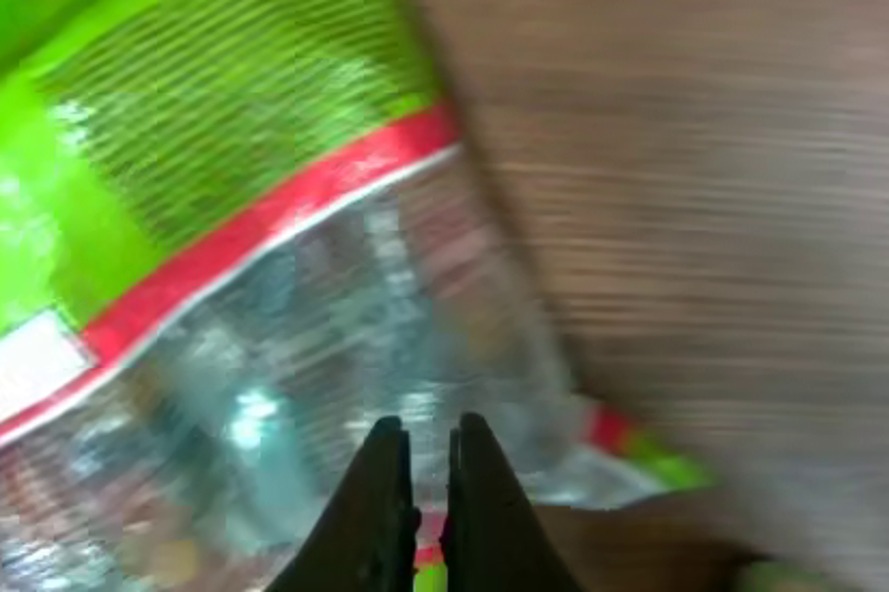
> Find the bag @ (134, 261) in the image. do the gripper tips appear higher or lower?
Lower.
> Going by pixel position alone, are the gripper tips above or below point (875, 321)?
Below.
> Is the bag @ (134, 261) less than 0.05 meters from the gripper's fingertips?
No.
